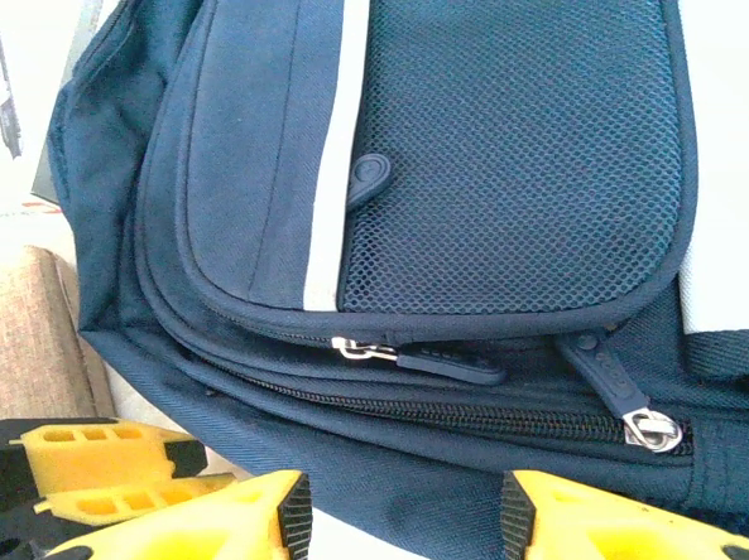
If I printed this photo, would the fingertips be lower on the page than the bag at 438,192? Yes.
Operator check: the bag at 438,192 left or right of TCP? Right.
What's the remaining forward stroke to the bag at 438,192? Around 81 mm.
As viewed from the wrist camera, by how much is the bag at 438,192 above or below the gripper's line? Up: 39 mm.
